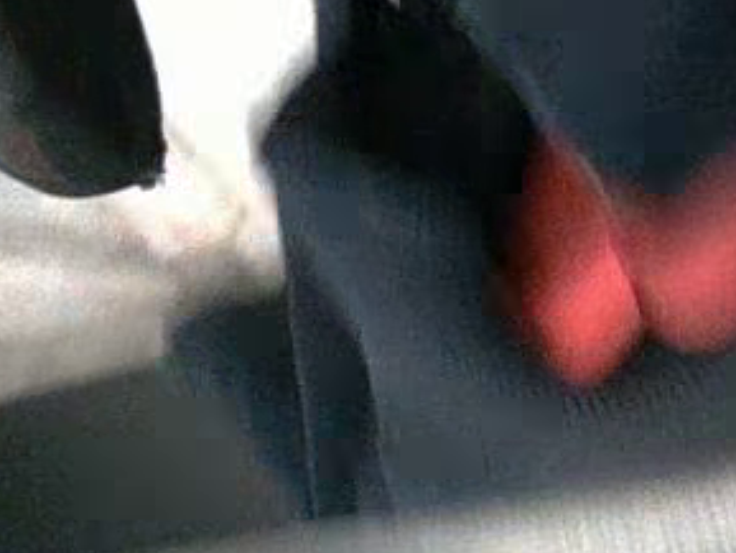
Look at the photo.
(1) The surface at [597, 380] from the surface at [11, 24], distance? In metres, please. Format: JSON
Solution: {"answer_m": 0.059}
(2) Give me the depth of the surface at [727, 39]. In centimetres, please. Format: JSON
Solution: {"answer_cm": 8.8}
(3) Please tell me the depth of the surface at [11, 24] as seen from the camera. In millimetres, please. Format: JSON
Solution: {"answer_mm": 71}
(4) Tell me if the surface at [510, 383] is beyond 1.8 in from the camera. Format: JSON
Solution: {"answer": true}
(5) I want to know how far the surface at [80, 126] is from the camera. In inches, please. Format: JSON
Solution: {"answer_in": 3.4}
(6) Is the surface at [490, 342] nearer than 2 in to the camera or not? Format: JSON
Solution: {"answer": false}
